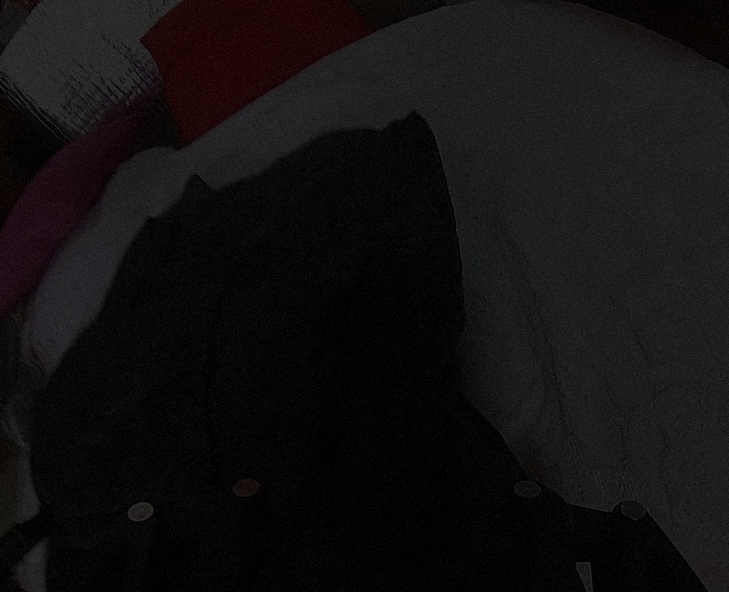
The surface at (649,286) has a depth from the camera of 116 mm.
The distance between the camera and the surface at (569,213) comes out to 151 mm.
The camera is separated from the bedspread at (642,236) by 126 mm.
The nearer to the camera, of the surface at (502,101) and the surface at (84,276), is the surface at (502,101).
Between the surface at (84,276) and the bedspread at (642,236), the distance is 640 mm.
